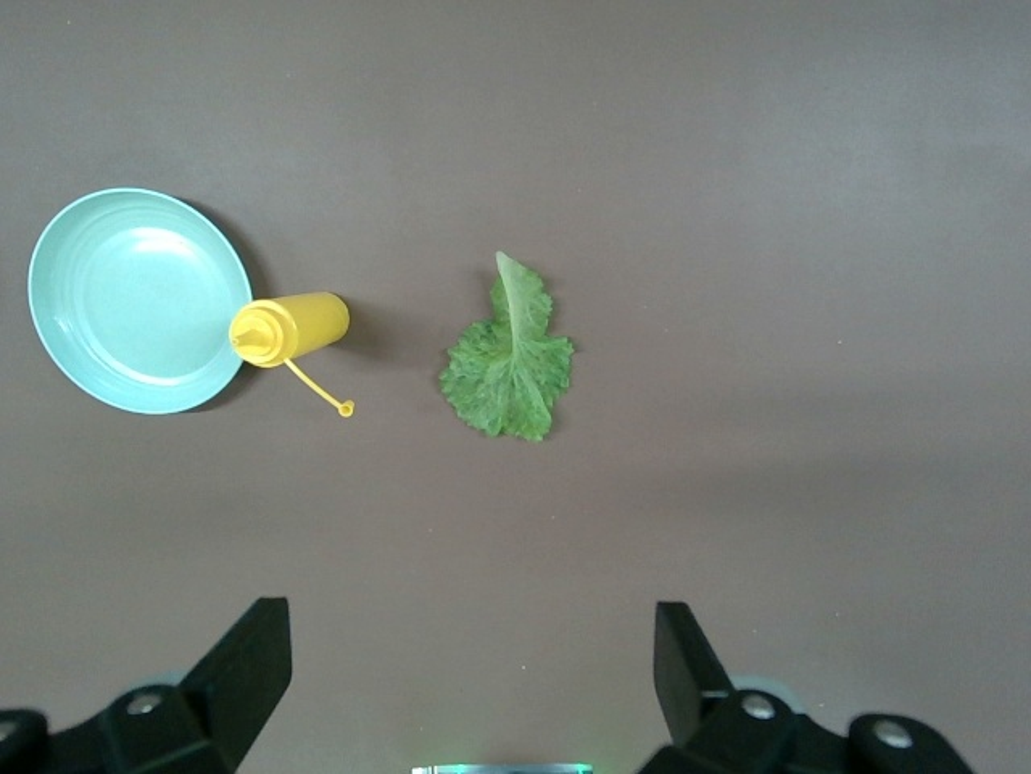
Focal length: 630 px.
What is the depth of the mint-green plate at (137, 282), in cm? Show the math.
True size ≈ 19.8 cm
Opposite edges: (121, 408), (153, 193)
Size in pixels = √((153 - 121)² + (408 - 193)²) = 217 px
Distance from the camera = focal length · true size / size in pixels = 630 · 19.8 / 217 = 57.5 cm
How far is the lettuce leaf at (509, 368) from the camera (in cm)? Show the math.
True size ≈ 14.1 cm
Opposite edges: (478, 430), (547, 295)
Size in pixels = √((547 - 478)² + (430 - 295)²) = 152 px
Distance from the camera = focal length · true size / size in pixels = 630 · 14.1 / 152 = 58.4 cm
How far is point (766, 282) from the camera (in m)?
0.562
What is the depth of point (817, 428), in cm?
58.9
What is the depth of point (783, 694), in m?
0.649
